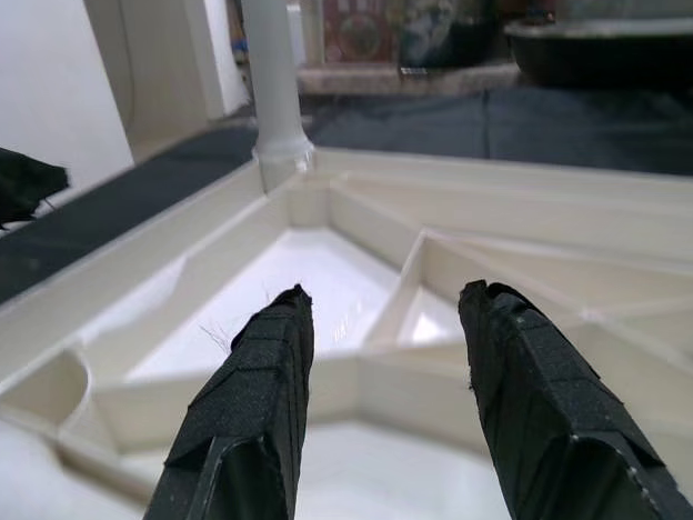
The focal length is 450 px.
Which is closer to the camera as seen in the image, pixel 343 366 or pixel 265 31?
pixel 343 366

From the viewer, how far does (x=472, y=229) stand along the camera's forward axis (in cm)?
29.7

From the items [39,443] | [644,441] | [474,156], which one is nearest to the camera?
[644,441]

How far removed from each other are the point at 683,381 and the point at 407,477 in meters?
0.101

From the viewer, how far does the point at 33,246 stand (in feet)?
1.081

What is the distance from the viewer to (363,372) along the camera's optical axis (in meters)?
0.171

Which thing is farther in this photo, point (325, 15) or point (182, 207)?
point (325, 15)

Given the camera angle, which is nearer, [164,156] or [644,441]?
[644,441]

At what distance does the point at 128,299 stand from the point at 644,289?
10.15 inches

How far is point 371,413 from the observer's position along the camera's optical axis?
0.176 metres

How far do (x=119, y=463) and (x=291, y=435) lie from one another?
9.2 centimetres

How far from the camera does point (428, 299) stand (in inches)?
9.45

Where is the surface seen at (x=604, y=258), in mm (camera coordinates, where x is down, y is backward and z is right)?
(-1, -266, 152)

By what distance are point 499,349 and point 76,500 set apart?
0.124 meters

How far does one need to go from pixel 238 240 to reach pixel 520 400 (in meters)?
0.233

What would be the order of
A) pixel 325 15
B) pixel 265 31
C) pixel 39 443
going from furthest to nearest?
pixel 325 15, pixel 265 31, pixel 39 443

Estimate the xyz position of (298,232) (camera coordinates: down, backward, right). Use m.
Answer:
(-0.019, -0.313, -0.034)

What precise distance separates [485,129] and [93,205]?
1.415 feet

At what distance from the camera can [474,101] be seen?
67.4 centimetres

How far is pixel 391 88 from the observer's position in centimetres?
100.5

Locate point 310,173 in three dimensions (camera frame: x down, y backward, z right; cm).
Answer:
(-6.5, -34.3, -2.8)

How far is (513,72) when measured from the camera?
950 millimetres

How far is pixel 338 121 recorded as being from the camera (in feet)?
1.983
